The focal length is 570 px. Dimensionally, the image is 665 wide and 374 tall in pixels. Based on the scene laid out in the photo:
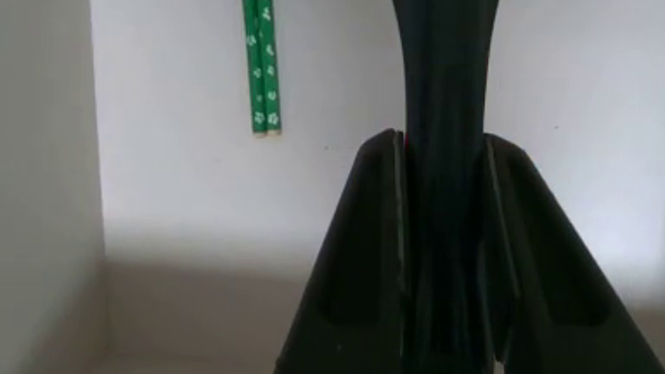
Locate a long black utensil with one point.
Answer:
(439,30)

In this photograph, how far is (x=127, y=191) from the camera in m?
0.33

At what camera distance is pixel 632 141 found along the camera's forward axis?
0.890 ft

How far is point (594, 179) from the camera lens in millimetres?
280

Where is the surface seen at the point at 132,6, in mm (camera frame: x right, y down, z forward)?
(-103, -95, 306)

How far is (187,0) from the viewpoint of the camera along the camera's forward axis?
30.2 centimetres

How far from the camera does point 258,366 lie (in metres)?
0.34

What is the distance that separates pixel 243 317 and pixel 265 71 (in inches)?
5.58

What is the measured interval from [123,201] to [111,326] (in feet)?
0.25

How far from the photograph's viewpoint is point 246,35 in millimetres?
294

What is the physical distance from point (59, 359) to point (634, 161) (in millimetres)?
311

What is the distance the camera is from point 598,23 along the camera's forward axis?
259mm

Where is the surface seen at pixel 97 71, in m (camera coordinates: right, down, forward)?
(-0.124, -0.062, 0.316)

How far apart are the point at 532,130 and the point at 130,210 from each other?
0.23 meters

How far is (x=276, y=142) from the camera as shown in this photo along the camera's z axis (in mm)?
313
